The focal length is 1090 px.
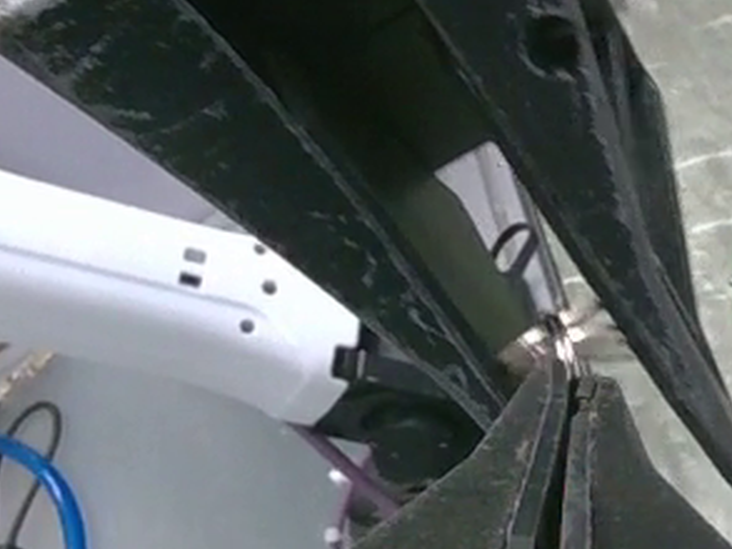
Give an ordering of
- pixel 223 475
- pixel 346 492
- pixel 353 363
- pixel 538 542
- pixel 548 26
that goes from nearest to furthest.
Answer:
1. pixel 538 542
2. pixel 548 26
3. pixel 353 363
4. pixel 346 492
5. pixel 223 475

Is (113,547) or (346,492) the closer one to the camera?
(346,492)

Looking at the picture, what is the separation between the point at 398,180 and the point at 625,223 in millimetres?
34

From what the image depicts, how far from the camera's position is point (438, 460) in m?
0.464

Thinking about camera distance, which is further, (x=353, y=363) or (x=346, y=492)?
(x=346, y=492)

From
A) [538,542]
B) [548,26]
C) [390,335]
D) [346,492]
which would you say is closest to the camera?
[538,542]

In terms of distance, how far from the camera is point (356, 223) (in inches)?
6.15

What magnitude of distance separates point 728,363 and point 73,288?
0.291 m

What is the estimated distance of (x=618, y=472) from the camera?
3.98 inches

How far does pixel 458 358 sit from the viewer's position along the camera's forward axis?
0.545 ft

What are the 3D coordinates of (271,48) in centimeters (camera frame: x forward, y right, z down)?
(15.1, -1.2, -3.0)

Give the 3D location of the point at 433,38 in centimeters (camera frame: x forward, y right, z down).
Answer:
(15.7, 1.0, -3.4)

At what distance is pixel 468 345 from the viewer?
0.541 ft

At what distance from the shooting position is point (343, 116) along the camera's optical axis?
159 mm

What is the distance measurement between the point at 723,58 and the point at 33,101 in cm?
42.1

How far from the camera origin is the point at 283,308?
0.439 m

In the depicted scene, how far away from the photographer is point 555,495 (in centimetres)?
10.1

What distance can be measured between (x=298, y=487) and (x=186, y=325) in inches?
9.25

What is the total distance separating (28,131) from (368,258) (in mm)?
623

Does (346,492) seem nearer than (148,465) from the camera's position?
Yes

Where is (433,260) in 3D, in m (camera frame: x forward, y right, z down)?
(0.162, 0.010, -0.002)

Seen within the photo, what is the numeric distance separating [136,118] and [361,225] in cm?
3.2

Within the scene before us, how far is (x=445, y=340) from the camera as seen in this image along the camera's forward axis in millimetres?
165
